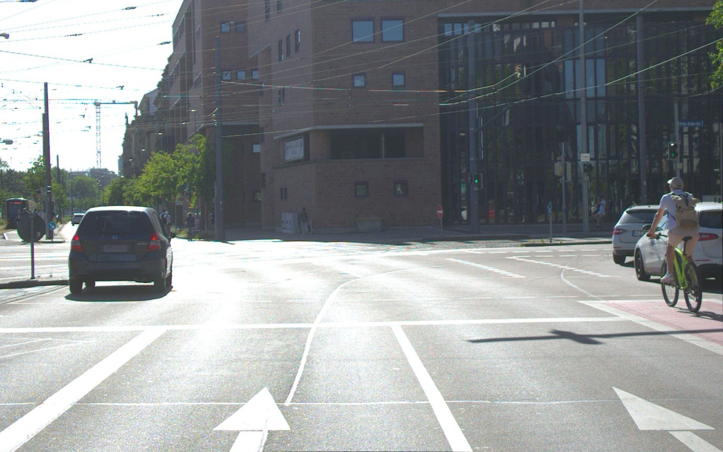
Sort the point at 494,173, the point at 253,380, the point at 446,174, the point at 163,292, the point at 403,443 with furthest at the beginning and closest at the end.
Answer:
the point at 446,174 > the point at 494,173 > the point at 163,292 > the point at 253,380 > the point at 403,443

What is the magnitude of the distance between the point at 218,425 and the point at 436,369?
10.8ft

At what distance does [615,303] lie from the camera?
19097mm

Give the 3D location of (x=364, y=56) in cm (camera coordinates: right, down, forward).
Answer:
(35, -1001, 7873)

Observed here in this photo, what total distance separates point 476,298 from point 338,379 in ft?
31.5

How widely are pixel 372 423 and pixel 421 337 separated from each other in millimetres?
5525

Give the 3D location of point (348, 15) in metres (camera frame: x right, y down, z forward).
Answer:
(-0.68, -12.48, 78.78)

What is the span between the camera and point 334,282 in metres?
25.1

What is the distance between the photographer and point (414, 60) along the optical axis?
7869 centimetres

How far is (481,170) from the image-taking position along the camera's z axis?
70839 mm

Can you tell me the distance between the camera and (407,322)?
1632 cm

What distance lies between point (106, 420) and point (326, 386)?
2264mm

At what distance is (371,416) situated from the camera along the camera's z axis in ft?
30.4

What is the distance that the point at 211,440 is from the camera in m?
8.32

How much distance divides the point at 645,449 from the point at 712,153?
70.1 m

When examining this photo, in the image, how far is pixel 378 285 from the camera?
79.7ft

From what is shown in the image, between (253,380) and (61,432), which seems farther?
(253,380)

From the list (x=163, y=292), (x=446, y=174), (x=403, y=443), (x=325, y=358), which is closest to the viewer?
(x=403, y=443)

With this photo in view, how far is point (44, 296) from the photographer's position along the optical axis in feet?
70.0

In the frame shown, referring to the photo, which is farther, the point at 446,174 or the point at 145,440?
the point at 446,174

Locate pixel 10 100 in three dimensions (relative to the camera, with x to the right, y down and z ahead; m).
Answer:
(-5.99, -2.07, 22.15)

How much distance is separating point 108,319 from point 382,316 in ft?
11.9

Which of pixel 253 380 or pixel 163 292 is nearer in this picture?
pixel 253 380
